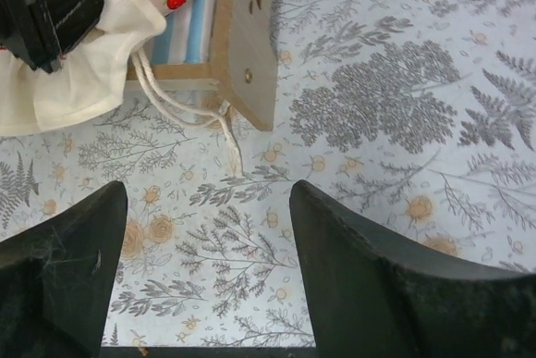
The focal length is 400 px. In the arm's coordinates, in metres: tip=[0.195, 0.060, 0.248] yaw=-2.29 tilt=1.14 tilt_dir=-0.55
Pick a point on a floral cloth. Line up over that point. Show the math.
Floral cloth: at (435, 31)
Where the gripper would land: (303, 217)
Offset right in the image: about 0.131 m
Offset up in the image: about 0.165 m
Image right, in the arm's axes = (cos(yaw), sin(yaw)) = (cos(-2.29), sin(-2.29)) = (-0.659, -0.752)
Image up, in the arm's axes = (-sin(yaw), cos(yaw)) = (0.752, -0.659)
Move = offset right * image right + offset up * image up = 0.131 * (-0.659, -0.752) + 0.165 * (0.752, -0.659) = (0.038, -0.207) m
New position = tip + move = (0.195, 0.060) + (0.038, -0.207) = (0.233, -0.147) m
Length of the move = sqrt(0.038^2 + (-0.207)^2) = 0.210 m
Lined up before the move (within 0.02 m)? 0.210 >= 0.02, so no
